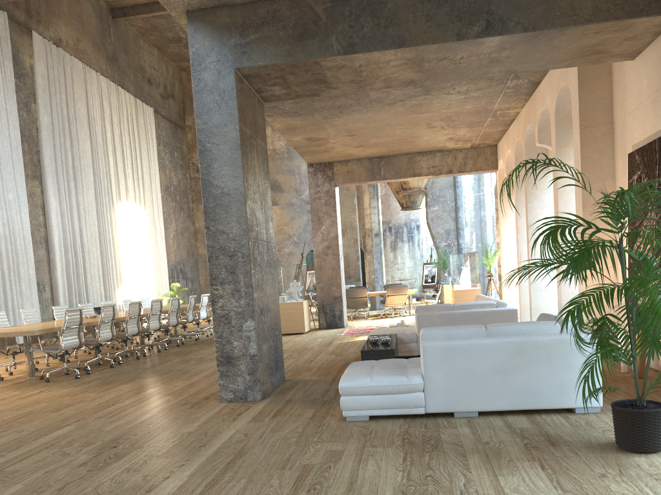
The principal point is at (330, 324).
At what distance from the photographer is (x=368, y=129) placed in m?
10.4

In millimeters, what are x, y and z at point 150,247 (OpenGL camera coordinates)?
(-7074, 2995, -22242)

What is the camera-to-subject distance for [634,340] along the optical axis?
3.51 m

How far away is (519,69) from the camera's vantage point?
238 inches

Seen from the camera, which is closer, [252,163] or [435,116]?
[252,163]

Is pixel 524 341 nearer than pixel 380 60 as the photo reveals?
Yes

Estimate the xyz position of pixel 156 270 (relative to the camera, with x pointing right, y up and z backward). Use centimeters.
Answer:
(-699, 216, -2281)

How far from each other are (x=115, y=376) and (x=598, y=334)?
6725 millimetres

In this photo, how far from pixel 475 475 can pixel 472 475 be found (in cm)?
1

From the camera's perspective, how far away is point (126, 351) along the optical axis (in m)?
10.2

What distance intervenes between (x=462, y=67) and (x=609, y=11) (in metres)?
1.40

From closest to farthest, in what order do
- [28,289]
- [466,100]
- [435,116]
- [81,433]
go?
[81,433]
[466,100]
[435,116]
[28,289]

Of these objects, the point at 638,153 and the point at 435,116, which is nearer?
the point at 638,153

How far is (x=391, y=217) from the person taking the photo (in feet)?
85.7

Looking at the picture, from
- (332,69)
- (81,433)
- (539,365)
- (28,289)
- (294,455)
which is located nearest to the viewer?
(294,455)

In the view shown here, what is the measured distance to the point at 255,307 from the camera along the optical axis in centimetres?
571

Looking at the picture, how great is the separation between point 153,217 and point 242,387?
18746 mm

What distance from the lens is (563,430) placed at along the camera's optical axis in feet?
13.1

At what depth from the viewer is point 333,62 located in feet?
18.0

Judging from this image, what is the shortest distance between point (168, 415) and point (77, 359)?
20.1ft

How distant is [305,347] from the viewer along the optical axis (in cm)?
1009

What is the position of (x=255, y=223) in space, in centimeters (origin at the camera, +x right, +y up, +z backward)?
(-78, 104, -588)

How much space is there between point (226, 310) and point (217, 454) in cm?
202
